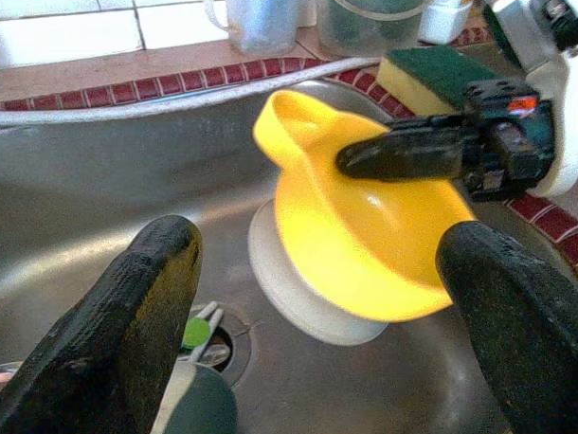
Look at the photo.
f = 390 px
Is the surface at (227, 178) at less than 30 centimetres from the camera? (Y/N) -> N
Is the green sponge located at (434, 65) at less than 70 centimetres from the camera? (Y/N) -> Y
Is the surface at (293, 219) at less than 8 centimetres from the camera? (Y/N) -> N
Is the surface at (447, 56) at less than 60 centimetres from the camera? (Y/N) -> Y
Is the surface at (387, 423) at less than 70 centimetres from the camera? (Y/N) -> Y
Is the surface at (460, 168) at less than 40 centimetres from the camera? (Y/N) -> Y
